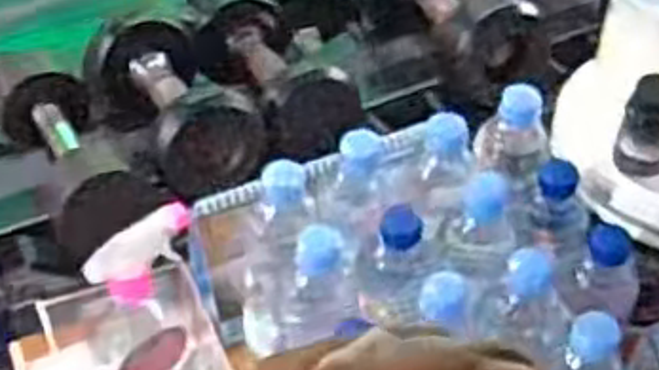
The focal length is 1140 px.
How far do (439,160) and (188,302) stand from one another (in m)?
0.312

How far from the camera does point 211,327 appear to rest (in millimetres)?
1082

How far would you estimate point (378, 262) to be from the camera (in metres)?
0.892

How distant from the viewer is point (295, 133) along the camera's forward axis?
1.096 m

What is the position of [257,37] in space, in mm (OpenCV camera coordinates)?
(-77, -158, 1216)

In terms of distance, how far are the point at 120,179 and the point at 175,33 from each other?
23.3 centimetres

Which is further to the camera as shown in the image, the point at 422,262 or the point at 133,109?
the point at 133,109

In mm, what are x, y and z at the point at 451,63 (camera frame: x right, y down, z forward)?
(128, -128, 1193)

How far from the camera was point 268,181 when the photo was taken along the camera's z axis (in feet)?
2.904

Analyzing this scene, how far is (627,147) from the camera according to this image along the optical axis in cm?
94.5

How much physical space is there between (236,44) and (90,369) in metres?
0.377

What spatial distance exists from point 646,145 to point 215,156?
0.392 m

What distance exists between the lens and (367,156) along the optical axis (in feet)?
2.974

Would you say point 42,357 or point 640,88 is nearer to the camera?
point 640,88

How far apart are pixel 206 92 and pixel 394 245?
11.25 inches

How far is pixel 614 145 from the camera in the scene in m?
0.952

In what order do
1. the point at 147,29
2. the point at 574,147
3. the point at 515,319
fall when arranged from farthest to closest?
the point at 147,29 → the point at 574,147 → the point at 515,319

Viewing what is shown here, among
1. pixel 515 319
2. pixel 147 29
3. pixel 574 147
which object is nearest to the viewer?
pixel 515 319

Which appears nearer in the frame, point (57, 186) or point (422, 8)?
point (57, 186)

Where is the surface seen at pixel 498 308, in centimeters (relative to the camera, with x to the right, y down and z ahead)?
(12.9, 9.5, 87.0)

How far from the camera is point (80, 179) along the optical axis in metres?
1.021

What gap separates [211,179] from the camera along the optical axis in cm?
106.5

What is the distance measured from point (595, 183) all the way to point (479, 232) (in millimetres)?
132
